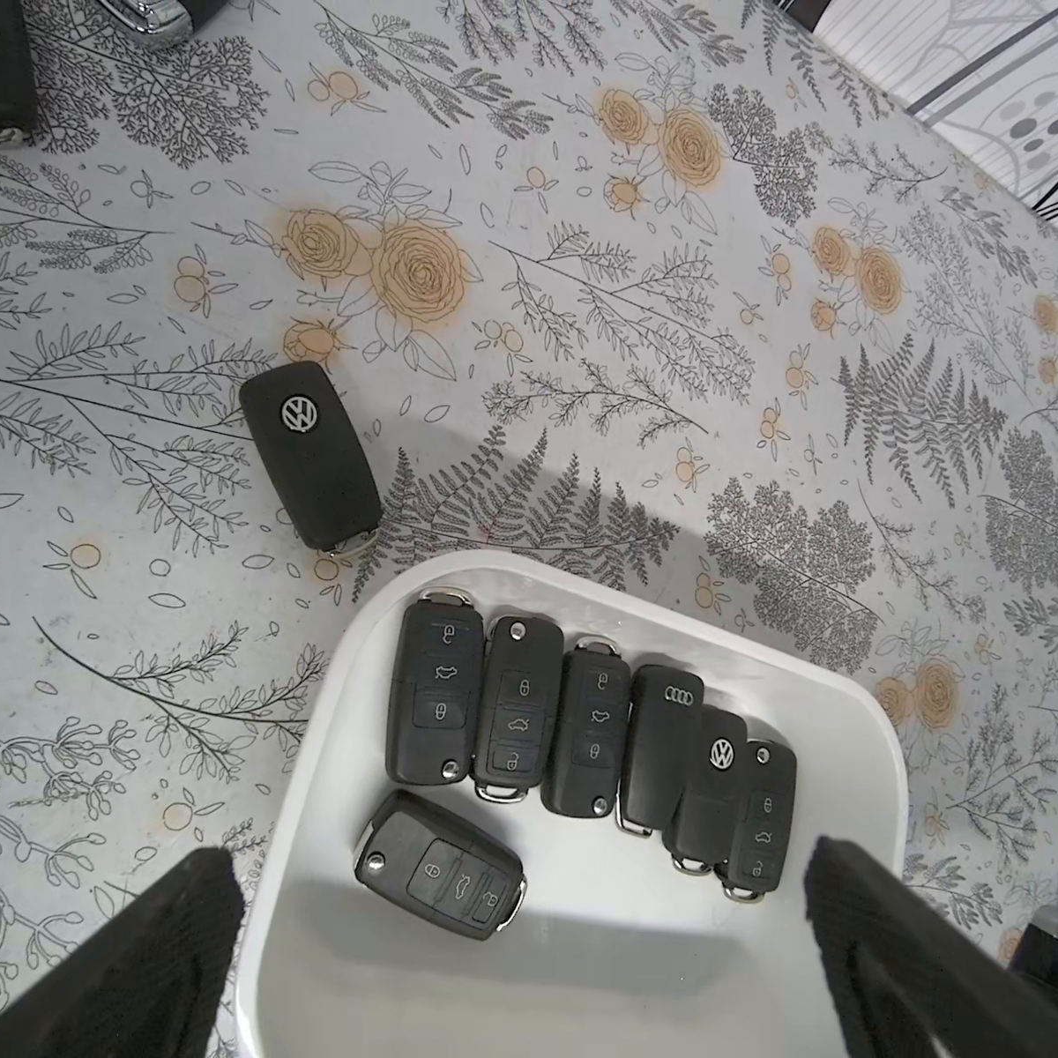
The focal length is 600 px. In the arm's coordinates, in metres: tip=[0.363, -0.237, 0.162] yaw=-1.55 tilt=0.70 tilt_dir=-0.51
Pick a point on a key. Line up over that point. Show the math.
Key: at (428, 861)
Going straight down, the gripper lands at: (361, 713)
Error right in the image ≈ 0.023 m
Error up in the image ≈ -0.049 m
Image right, in the arm's axes = (cos(yaw), sin(yaw)) = (cos(-1.55), sin(-1.55)) = (0.021, -1.000)
Image up, in the arm's axes = (-sin(yaw), cos(yaw)) = (1.000, 0.021)
Move = error right * image right + error up * image up = 0.023 * (0.021, -1.000) + (-0.049) * (1.000, 0.021) = (-0.049, -0.024) m
Target = tip + move = (0.363, -0.237) + (-0.049, -0.024) = (0.314, -0.261) m
Length of the move = sqrt((-0.049)^2 + (-0.024)^2) = 0.055 m
Lined up to begin with (within 0.02 m)? 0.055 >= 0.02, so no
